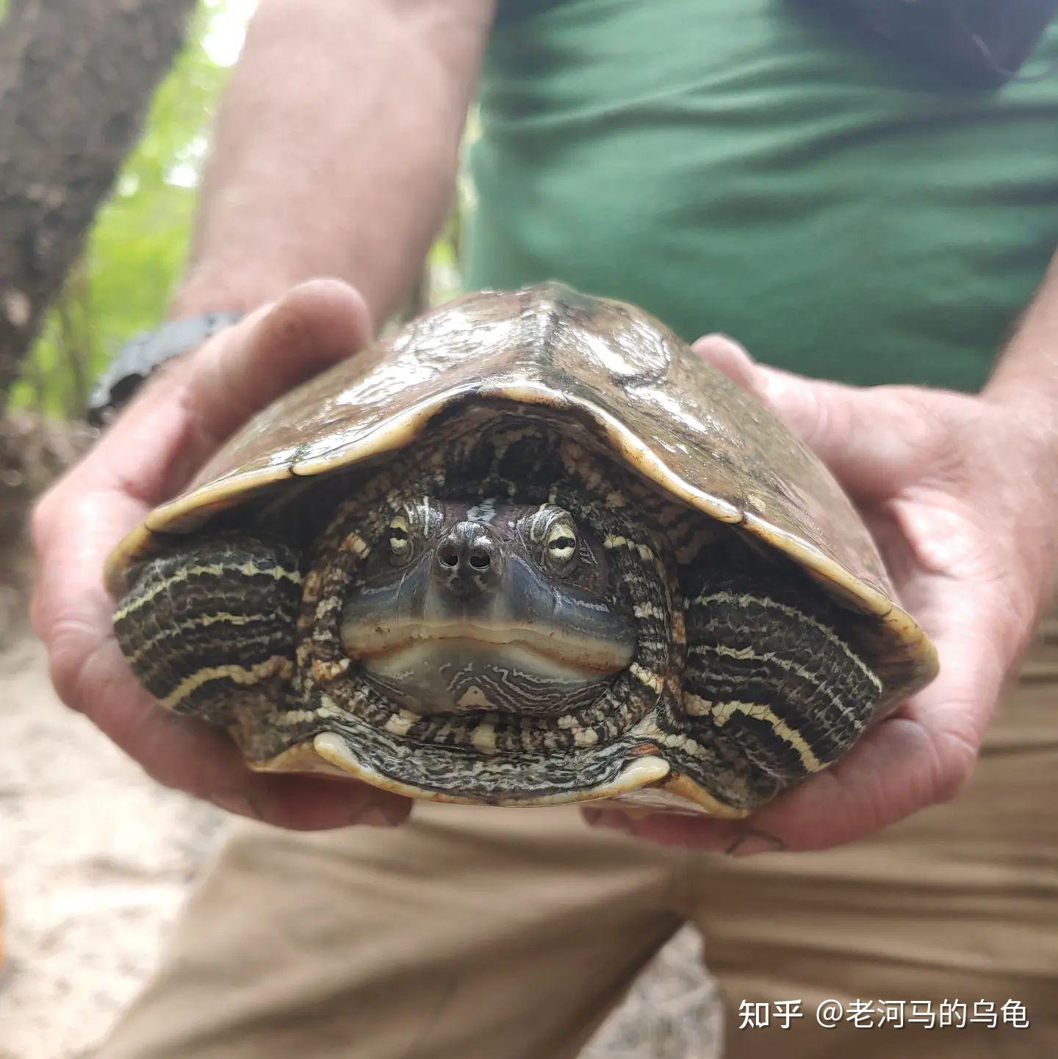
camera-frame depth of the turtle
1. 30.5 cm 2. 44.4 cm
1. 30.5 cm

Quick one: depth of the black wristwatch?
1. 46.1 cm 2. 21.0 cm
1. 46.1 cm

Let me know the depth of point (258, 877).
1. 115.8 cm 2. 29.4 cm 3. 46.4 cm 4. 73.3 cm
3. 46.4 cm

